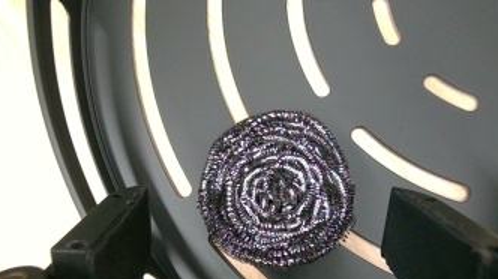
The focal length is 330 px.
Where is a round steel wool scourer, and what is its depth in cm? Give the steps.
Position in the image: (276, 192)
Edge pixels: (253, 117), (295, 264)
Size in pixels = √((295 − 253)² + (264 − 117)²) = 153 px
Actual size ≈ 5.5 cm
Depth = focal length × actual size / size in pixels = 330 × 5.5 / 153 = 11.9 cm
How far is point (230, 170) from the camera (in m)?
0.118
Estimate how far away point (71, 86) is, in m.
0.171
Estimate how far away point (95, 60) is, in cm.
16.8
